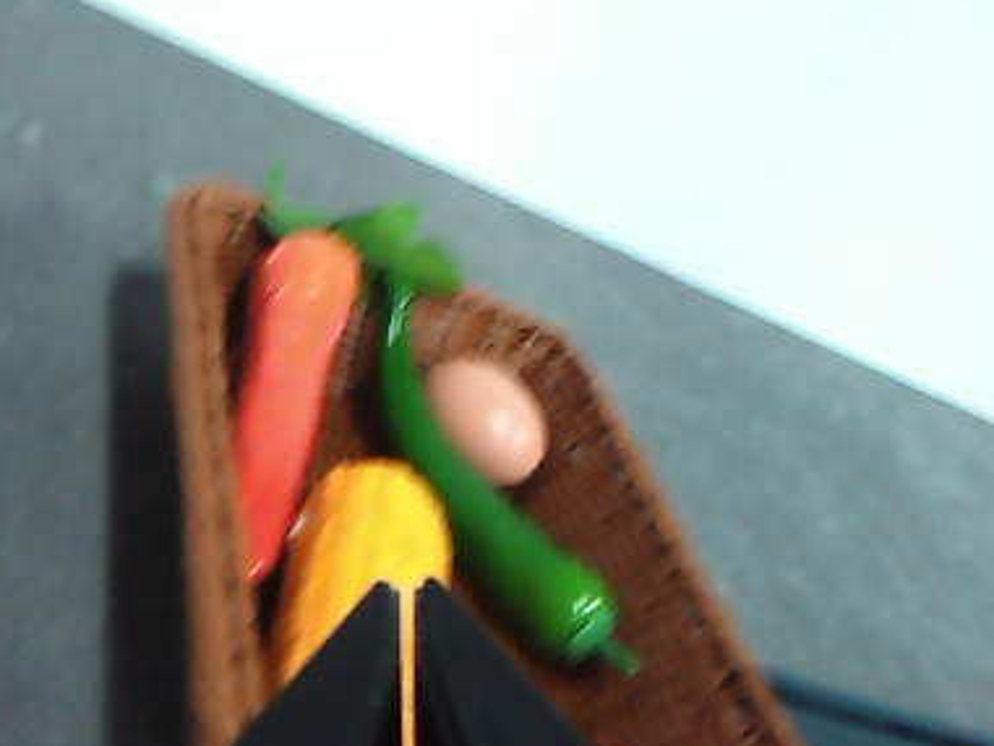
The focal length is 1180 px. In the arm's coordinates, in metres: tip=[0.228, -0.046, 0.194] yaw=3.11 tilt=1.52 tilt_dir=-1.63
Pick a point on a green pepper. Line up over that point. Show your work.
Green pepper: pixel (481, 512)
Where the gripper would land: below the image
Gap right in the image ≈ 0.095 m
Gap up in the image ≈ 0.259 m
Image right, in the arm's axes = (cos(yaw), sin(yaw)) = (cos(3.11), sin(3.11)) = (-1.000, 0.032)
Image up, in the arm's axes = (-sin(yaw), cos(yaw)) = (-0.032, -1.000)
Move = gap right * image right + gap up * image up = 0.095 * (-1.000, 0.032) + 0.259 * (-0.032, -1.000) = (-0.103, -0.256) m
Target = tip + move = (0.228, -0.046) + (-0.103, -0.256) = (0.125, -0.302) m
Length of the move = sqrt((-0.103)^2 + (-0.256)^2) = 0.276 m
Lined up before the move (within 0.02 m)? 0.276 >= 0.02, so no
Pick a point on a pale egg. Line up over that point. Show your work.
Pale egg: pixel (486, 418)
Where the gripper would land: below the image
Gap right in the image ≈ 0.094 m
Gap up in the image ≈ 0.310 m
Image right, in the arm's axes = (cos(yaw), sin(yaw)) = (cos(3.11), sin(3.11)) = (-1.000, 0.032)
Image up, in the arm's axes = (-sin(yaw), cos(yaw)) = (-0.032, -1.000)
Move = gap right * image right + gap up * image up = 0.094 * (-1.000, 0.032) + 0.310 * (-0.032, -1.000) = (-0.104, -0.307) m
Target = tip + move = (0.228, -0.046) + (-0.104, -0.307) = (0.124, -0.353) m
Length of the move = sqrt((-0.104)^2 + (-0.307)^2) = 0.324 m
Lined up before the move (within 0.02 m)? 0.324 >= 0.02, so no
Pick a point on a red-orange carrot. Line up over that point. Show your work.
Red-orange carrot: pixel (288, 379)
Where the gripper would land: below the image
Gap right in the image ≈ 0.011 m
Gap up in the image ≈ 0.257 m
Image right, in the arm's axes = (cos(yaw), sin(yaw)) = (cos(3.11), sin(3.11)) = (-1.000, 0.032)
Image up, in the arm's axes = (-sin(yaw), cos(yaw)) = (-0.032, -1.000)
Move = gap right * image right + gap up * image up = 0.011 * (-1.000, 0.032) + 0.257 * (-0.032, -1.000) = (-0.019, -0.257) m
Target = tip + move = (0.228, -0.046) + (-0.019, -0.257) = (0.209, -0.303) m
Length of the move = sqrt((-0.019)^2 + (-0.257)^2) = 0.258 m
Lined up before the move (within 0.02 m)? 0.258 >= 0.02, so no
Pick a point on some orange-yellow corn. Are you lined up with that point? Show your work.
Orange-yellow corn: pixel (358, 556)
Where the gripper would land: below the image
Gap right in the image ≈ 0.041 m
Gap up in the image ≈ 0.173 m
Image right, in the arm's axes = (cos(yaw), sin(yaw)) = (cos(3.11), sin(3.11)) = (-1.000, 0.032)
Image up, in the arm's axes = (-sin(yaw), cos(yaw)) = (-0.032, -1.000)
Move = gap right * image right + gap up * image up = 0.041 * (-1.000, 0.032) + 0.173 * (-0.032, -1.000) = (-0.047, -0.172) m
Target = tip + move = (0.228, -0.046) + (-0.047, -0.172) = (0.181, -0.218) m
Length of the move = sqrt((-0.047)^2 + (-0.172)^2) = 0.178 m
Lined up (within 0.02 m)? 0.178 >= 0.02, so no
